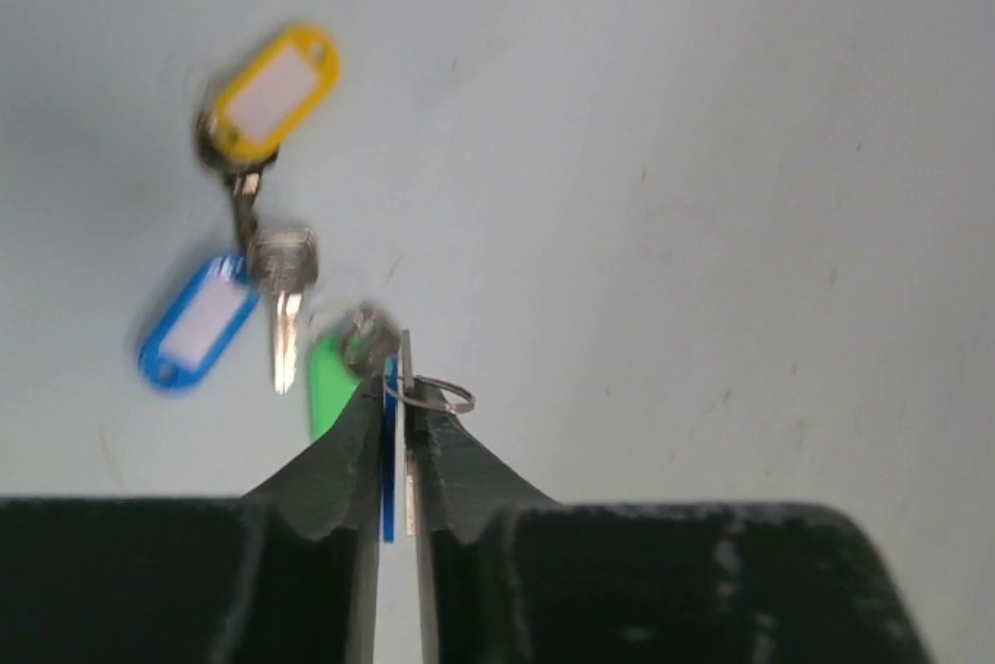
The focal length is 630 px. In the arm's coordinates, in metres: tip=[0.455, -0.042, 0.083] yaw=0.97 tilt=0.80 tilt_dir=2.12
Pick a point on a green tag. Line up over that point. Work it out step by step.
Green tag: pixel (330, 384)
Spot straight below the gripper: (318, 340)
Error right in the picture ≈ 0.004 m
Error up in the picture ≈ -0.016 m
Picture right, in the arm's axes = (cos(yaw), sin(yaw)) = (cos(0.97), sin(0.97)) = (0.565, 0.825)
Picture up, in the arm's axes = (-sin(yaw), cos(yaw)) = (-0.825, 0.565)
Move = error right × picture right + error up × picture up = 0.004 × (0.565, 0.825) + (-0.016) × (-0.825, 0.565) = (0.015, -0.006) m
Target = tip + move = (0.455, -0.042) + (0.015, -0.006) = (0.470, -0.048) m
Length of the move = √(0.015² + (-0.006)²) = 0.016 m
Lined up before moving (within 0.02 m)? 0.016 < 0.02, so yes
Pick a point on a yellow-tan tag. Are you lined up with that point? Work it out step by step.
Yellow-tan tag: pixel (269, 90)
Spot straight below the gripper: (318, 340)
Error right in the picture ≈ -0.015 m
Error up in the picture ≈ 0.081 m
Picture right, in the arm's axes = (cos(yaw), sin(yaw)) = (cos(0.97), sin(0.97)) = (0.565, 0.825)
Picture up, in the arm's axes = (-sin(yaw), cos(yaw)) = (-0.825, 0.565)
Move = error right × picture right + error up × picture up = -0.015 × (0.565, 0.825) + 0.081 × (-0.825, 0.565) = (-0.075, 0.033) m
Target = tip + move = (0.455, -0.042) + (-0.075, 0.033) = (0.380, -0.009) m
Length of the move = √((-0.075)² + 0.033²) = 0.082 m
Lined up (within 0.02 m)? 0.082 ≥ 0.02, so no
